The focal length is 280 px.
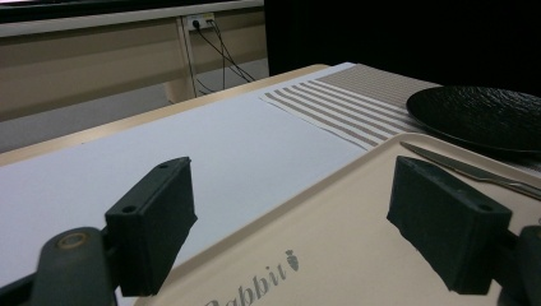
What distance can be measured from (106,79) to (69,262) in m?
1.420

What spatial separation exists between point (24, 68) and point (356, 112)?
4.243 feet

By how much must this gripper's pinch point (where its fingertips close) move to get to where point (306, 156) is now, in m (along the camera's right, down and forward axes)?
(0.038, -0.002, 0.245)

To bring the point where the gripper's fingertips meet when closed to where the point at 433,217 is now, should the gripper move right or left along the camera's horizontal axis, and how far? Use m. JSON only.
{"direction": "right", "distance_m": 0.036}

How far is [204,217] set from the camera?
0.891 ft

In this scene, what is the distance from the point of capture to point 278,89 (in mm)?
558

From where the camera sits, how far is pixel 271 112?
470 millimetres

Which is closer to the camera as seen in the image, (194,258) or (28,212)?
(194,258)

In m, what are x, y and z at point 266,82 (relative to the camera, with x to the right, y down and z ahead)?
(-0.007, -0.156, 0.613)

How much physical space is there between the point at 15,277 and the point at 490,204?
1.021ft

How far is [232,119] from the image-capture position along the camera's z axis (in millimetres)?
456

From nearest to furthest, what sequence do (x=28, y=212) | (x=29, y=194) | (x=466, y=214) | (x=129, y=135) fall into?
(x=466, y=214) → (x=28, y=212) → (x=29, y=194) → (x=129, y=135)

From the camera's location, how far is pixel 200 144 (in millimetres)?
388

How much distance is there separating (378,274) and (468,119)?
0.318 m

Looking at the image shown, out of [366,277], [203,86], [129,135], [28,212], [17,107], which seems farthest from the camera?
[203,86]

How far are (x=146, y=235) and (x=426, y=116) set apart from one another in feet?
1.403

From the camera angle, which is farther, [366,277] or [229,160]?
[229,160]

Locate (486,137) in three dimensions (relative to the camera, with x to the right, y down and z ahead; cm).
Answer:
(28.5, -2.0, 35.9)

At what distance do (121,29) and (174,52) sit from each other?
0.811 feet

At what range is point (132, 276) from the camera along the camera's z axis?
0.069 meters

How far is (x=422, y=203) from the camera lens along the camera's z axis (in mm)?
83

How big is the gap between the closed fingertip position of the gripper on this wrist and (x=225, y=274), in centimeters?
14.1

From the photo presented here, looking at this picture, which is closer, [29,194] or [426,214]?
[426,214]

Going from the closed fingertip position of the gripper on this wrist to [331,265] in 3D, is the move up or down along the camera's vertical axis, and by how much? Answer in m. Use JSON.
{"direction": "down", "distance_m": 0.083}

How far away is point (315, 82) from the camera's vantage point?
1.926 feet

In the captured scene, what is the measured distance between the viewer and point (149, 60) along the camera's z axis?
131.9 centimetres

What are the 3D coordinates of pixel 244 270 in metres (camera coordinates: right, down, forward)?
(-0.019, 0.093, 0.216)
